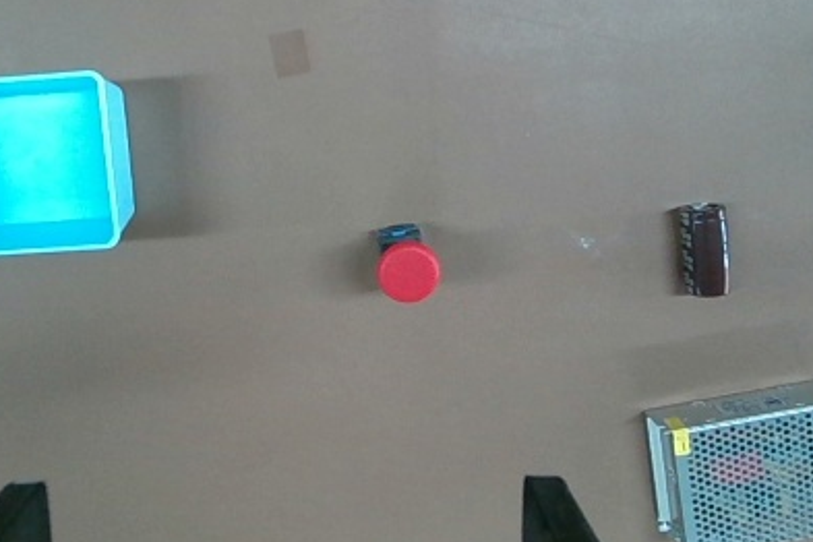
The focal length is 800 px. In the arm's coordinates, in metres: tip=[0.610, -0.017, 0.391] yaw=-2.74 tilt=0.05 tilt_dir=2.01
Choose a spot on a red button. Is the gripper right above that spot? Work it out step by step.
Red button: pixel (410, 267)
Going straight down, the gripper lands at: (326, 204)
Error right in the picture ≈ 0.052 m
Error up in the picture ≈ -0.029 m
Picture right, in the arm's axes = (cos(yaw), sin(yaw)) = (cos(-2.74), sin(-2.74)) = (-0.920, -0.391)
Picture up, in the arm's axes = (-sin(yaw), cos(yaw)) = (0.391, -0.920)
Move = error right × picture right + error up × picture up = 0.052 × (-0.920, -0.391) + (-0.029) × (0.391, -0.920) = (-0.059, 0.006) m
New position = tip + move = (0.610, -0.017) + (-0.059, 0.006) = (0.551, -0.011) m
Length of the move = √((-0.059)² + 0.006²) = 0.059 m
Lined up (within 0.02 m)? 0.059 ≥ 0.02, so no
